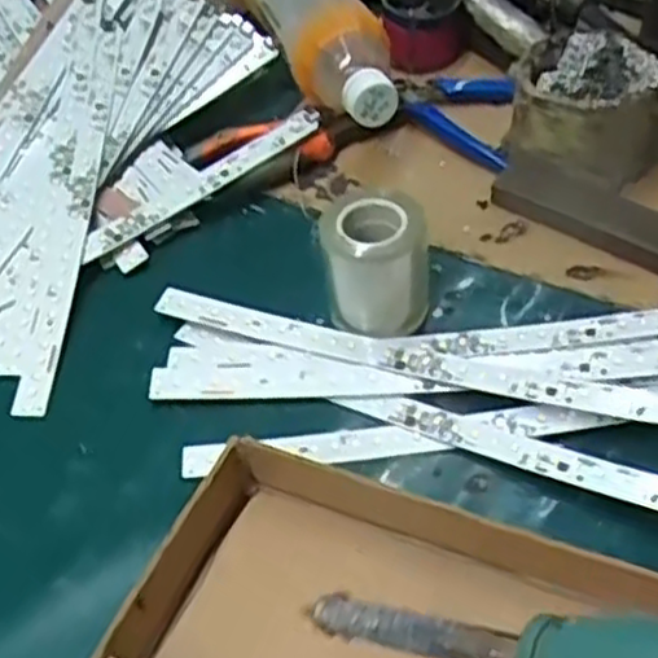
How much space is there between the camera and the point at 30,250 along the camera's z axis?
52.8cm

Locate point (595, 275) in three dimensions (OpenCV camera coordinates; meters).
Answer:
(0.146, -0.029, 0.488)

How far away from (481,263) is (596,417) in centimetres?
12.9

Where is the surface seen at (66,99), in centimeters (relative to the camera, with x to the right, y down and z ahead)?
(-16.9, -14.8, 58.1)

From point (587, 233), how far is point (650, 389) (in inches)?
4.61

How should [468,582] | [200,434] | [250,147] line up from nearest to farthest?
[468,582], [200,434], [250,147]

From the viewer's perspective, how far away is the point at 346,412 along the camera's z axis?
44.3 centimetres

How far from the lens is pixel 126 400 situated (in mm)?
463

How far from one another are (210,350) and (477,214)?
0.584 feet

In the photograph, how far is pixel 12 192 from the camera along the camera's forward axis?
0.552 meters

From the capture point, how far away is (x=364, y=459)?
0.428 meters

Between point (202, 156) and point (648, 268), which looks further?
point (202, 156)

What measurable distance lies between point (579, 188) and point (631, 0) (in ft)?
0.513

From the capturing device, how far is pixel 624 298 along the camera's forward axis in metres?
0.482

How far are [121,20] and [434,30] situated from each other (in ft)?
0.697

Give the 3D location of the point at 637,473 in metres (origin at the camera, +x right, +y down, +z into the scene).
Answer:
(0.136, 0.063, 0.390)

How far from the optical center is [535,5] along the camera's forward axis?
60.8 centimetres

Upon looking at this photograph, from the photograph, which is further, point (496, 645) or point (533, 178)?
point (533, 178)

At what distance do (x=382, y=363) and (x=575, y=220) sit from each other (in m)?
0.144

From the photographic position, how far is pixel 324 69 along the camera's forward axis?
553mm

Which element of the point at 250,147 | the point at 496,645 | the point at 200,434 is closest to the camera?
the point at 496,645

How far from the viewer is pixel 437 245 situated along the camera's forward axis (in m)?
0.518
